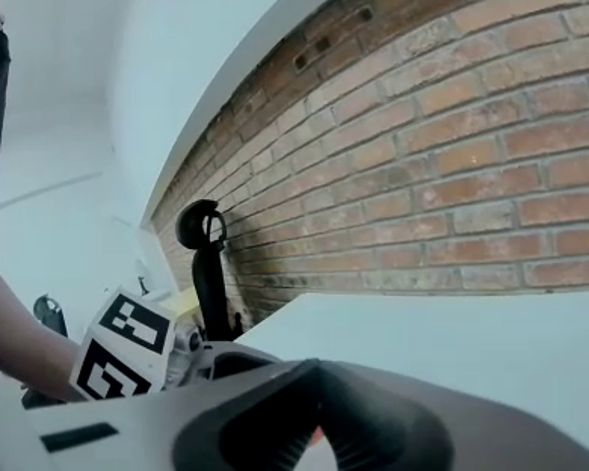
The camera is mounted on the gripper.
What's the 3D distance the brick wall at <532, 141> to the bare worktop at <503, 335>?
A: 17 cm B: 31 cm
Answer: B
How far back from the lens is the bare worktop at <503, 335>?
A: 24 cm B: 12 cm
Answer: A
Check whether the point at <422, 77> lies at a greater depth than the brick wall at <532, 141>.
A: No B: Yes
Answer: B
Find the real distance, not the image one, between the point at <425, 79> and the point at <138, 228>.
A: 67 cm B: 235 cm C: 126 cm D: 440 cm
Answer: B
